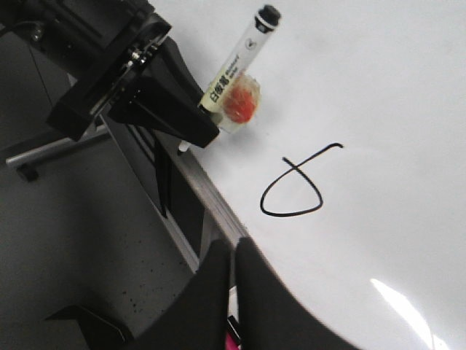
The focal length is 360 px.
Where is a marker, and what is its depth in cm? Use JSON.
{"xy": [259, 30], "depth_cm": 20.7}
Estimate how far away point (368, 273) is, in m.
0.260
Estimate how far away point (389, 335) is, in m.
0.249
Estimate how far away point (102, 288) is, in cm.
108.9
